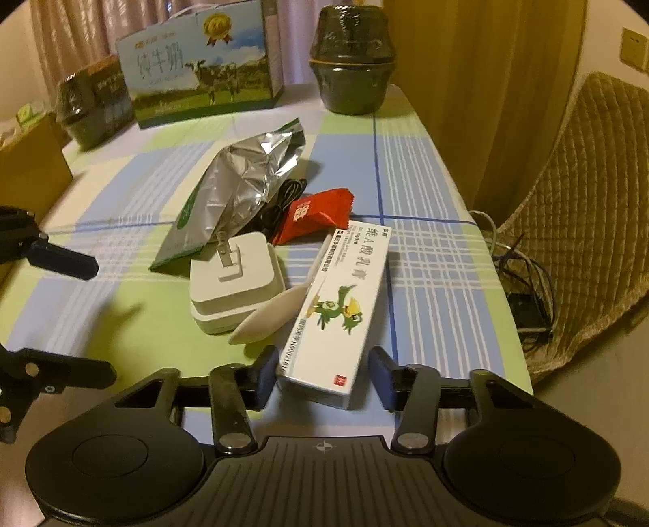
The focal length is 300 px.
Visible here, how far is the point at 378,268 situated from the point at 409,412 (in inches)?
5.03

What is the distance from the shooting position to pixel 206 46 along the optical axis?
344mm

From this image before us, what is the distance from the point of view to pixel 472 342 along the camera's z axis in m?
0.181

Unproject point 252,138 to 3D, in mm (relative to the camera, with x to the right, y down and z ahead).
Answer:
(-69, -139, 267)

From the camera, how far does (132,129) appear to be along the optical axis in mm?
473

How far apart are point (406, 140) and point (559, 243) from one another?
470 millimetres

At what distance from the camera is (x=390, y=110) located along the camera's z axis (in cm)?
42.5

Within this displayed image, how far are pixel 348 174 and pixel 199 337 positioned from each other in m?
0.219

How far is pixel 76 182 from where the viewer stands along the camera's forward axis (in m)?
0.361

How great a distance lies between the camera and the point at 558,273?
0.533 metres

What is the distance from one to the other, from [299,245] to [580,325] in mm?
590

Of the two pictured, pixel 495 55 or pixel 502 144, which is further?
pixel 502 144

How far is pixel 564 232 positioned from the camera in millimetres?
511

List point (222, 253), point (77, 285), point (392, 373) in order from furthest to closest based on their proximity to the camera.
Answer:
1. point (77, 285)
2. point (222, 253)
3. point (392, 373)

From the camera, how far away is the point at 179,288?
0.718 feet

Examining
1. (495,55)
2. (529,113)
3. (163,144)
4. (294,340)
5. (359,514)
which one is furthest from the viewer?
(529,113)

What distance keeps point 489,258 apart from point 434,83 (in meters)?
0.518

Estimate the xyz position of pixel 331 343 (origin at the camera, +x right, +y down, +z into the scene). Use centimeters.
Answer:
(0.4, 3.2, 15.8)

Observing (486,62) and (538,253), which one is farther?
(538,253)

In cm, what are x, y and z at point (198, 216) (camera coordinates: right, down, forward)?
(-9.4, -5.0, 21.2)

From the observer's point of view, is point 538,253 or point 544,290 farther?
point 538,253

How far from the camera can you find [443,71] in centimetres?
49.8

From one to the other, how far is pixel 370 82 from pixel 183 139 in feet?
0.966
